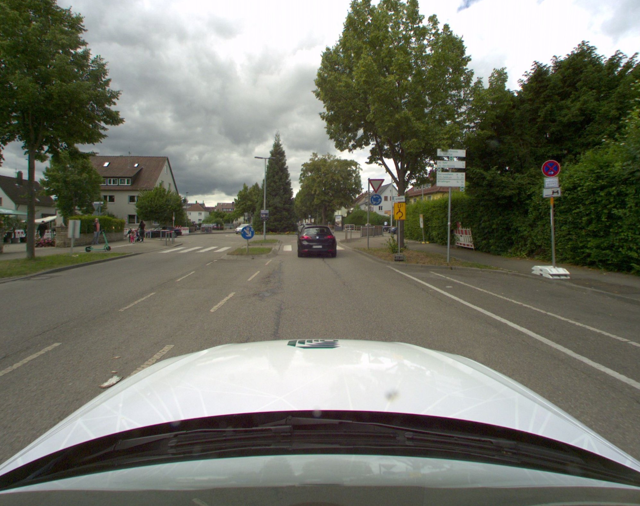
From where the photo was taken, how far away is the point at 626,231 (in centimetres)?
781

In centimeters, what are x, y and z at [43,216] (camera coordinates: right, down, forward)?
(-4691, -612, 5058)

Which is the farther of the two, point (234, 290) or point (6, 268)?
point (6, 268)

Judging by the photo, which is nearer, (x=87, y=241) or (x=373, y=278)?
(x=373, y=278)

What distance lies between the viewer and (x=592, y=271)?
875 centimetres

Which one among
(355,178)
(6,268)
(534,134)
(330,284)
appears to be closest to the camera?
(330,284)

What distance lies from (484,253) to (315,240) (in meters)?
7.27

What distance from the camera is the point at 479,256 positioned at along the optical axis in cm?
1258

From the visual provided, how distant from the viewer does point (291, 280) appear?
327 inches

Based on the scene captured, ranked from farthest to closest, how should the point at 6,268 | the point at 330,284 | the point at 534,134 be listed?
the point at 534,134 → the point at 6,268 → the point at 330,284

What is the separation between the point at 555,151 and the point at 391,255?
7.35 meters

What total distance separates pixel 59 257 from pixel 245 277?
9600mm

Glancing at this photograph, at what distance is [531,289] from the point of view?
7.07 metres

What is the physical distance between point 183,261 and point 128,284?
464cm

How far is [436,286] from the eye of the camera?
7.42 metres

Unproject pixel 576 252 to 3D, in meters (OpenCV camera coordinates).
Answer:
(7.82, -0.07, 9.88)

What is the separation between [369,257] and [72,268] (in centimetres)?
1120

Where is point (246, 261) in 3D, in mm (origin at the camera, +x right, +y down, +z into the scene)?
(-2918, 306, 12117)

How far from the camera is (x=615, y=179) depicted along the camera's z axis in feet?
26.3

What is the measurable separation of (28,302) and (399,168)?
12897 mm

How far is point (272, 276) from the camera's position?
354 inches

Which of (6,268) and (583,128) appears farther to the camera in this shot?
(583,128)

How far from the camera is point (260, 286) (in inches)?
296
